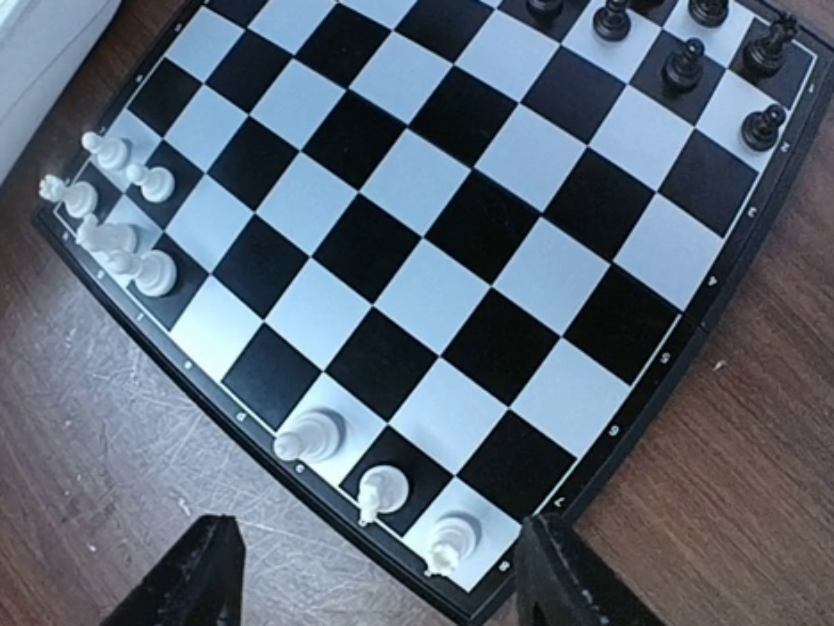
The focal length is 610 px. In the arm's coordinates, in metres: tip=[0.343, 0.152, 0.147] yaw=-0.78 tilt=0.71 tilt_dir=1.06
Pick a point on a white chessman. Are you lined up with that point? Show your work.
White chessman: at (77, 197)
Spot straight below the gripper: (455, 462)
Error right in the image ≈ -0.168 m
Error up in the image ≈ 0.113 m
Image right, in the arm's axes = (cos(yaw), sin(yaw)) = (cos(-0.78), sin(-0.78)) = (0.711, -0.703)
Image up, in the arm's axes = (-sin(yaw), cos(yaw)) = (0.703, 0.711)
Move = error right · image right + error up · image up = -0.168 · (0.711, -0.703) + 0.113 · (0.703, 0.711) = (-0.040, 0.198) m
New position = tip + move = (0.343, 0.152) + (-0.040, 0.198) = (0.303, 0.350) m
Length of the move = √((-0.040)² + 0.198²) = 0.202 m
Lined up (within 0.02 m)? 0.202 ≥ 0.02, so no
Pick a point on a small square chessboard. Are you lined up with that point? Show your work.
Small square chessboard: at (453, 227)
Spot straight below the gripper: (455, 462)
Error right in the image ≈ 0.003 m
Error up in the image ≈ 0.087 m
Image right, in the arm's axes = (cos(yaw), sin(yaw)) = (cos(-0.78), sin(-0.78)) = (0.711, -0.703)
Image up, in the arm's axes = (-sin(yaw), cos(yaw)) = (0.703, 0.711)
Move = error right · image right + error up · image up = 0.003 · (0.711, -0.703) + 0.087 · (0.703, 0.711) = (0.063, 0.060) m
New position = tip + move = (0.343, 0.152) + (0.063, 0.060) = (0.406, 0.212) m
Length of the move = √(0.063² + 0.060²) = 0.087 m
Lined up (within 0.02 m)? 0.087 ≥ 0.02, so no
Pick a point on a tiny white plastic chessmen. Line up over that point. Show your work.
Tiny white plastic chessmen: at (107, 150)
Spot straight below the gripper: (455, 462)
Error right in the image ≈ -0.152 m
Error up in the image ≈ 0.134 m
Image right, in the arm's axes = (cos(yaw), sin(yaw)) = (cos(-0.78), sin(-0.78)) = (0.711, -0.703)
Image up, in the arm's axes = (-sin(yaw), cos(yaw)) = (0.703, 0.711)
Move = error right · image right + error up · image up = -0.152 · (0.711, -0.703) + 0.134 · (0.703, 0.711) = (-0.014, 0.202) m
New position = tip + move = (0.343, 0.152) + (-0.014, 0.202) = (0.329, 0.354) m
Length of the move = √((-0.014)² + 0.202²) = 0.202 m
Lined up before the move (within 0.02 m)? 0.202 ≥ 0.02, so no
